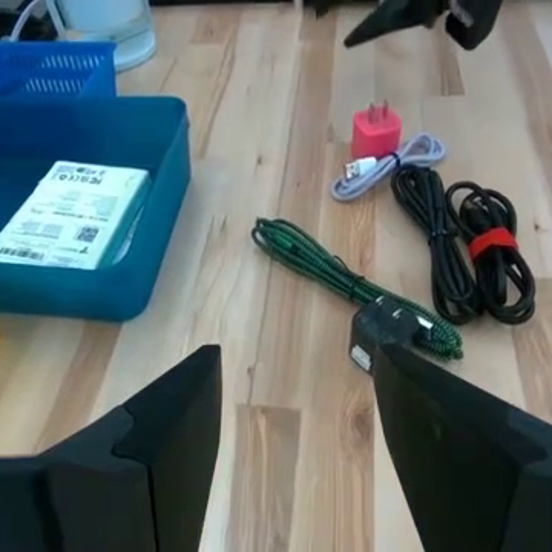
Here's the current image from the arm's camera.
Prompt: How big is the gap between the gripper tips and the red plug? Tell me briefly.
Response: It's 0.336 m.

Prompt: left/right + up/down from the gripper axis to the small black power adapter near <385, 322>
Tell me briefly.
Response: Move the gripper 0.064 m right and 0.066 m down.

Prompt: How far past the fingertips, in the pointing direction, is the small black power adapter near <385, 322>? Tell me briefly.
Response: 0.168 m or so.

